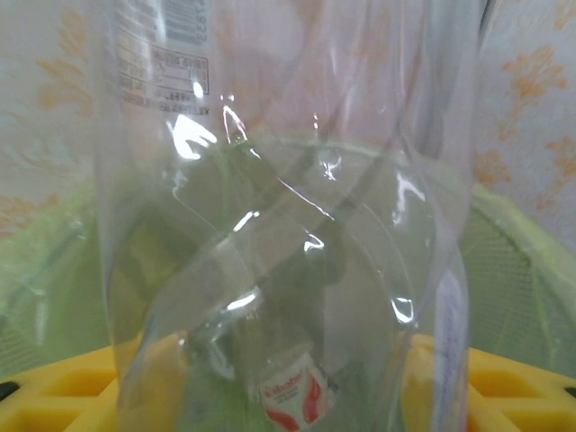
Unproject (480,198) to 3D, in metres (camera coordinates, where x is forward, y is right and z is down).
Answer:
(0.181, 0.101, -0.009)

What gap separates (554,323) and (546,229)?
334 millimetres

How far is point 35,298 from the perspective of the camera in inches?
6.19

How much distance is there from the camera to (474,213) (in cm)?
18.2

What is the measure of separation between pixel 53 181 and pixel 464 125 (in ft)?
1.38

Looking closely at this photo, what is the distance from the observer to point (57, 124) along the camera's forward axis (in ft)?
0.55

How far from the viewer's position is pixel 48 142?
0.17 meters

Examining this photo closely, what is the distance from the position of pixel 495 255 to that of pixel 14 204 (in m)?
0.24

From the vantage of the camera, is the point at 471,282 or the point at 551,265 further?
the point at 471,282

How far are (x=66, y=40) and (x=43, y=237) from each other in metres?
0.09

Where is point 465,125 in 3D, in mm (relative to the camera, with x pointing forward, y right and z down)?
(419, 217, -109)

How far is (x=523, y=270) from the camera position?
16.4cm

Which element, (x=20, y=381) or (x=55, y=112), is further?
(x=55, y=112)

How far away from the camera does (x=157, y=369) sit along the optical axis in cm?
7.6

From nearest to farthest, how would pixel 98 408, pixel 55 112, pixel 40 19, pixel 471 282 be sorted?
pixel 98 408
pixel 40 19
pixel 55 112
pixel 471 282

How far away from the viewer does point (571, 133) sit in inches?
13.56

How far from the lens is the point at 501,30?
339 millimetres

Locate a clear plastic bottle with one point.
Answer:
(270,225)
